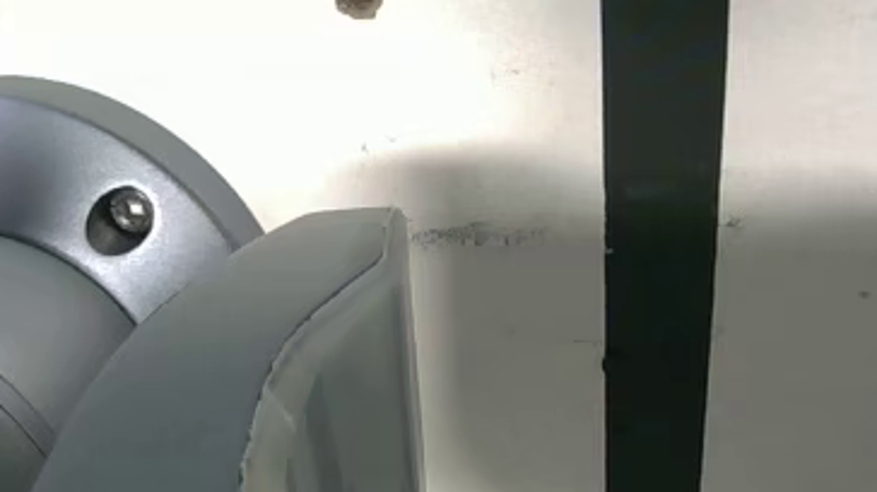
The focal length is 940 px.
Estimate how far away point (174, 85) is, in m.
0.177
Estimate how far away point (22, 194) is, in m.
0.175
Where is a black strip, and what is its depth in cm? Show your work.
Pixel: (666, 232)
Edges: (606, 239), (716, 244)
Apparent size = sqrt((716 - 606)^2 + (244 - 239)^2) = 110 px
Real size: about 2.0 cm
Depth = focal length * real size / apparent size = 940 * 2.0 / 110 = 17.1 cm
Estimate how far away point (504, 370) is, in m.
0.196
